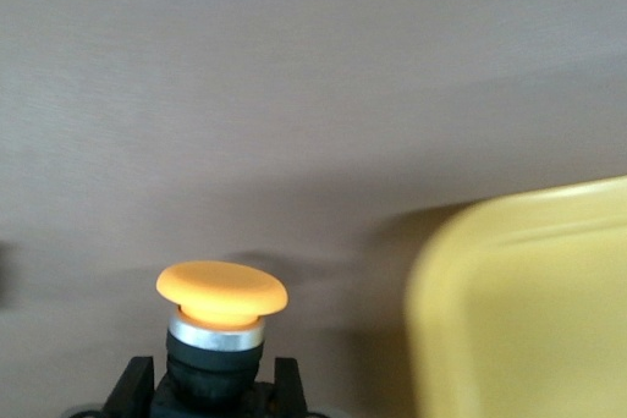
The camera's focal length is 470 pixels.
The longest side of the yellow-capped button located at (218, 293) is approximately 34 millimetres.
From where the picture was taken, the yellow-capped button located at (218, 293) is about 125 millimetres away.
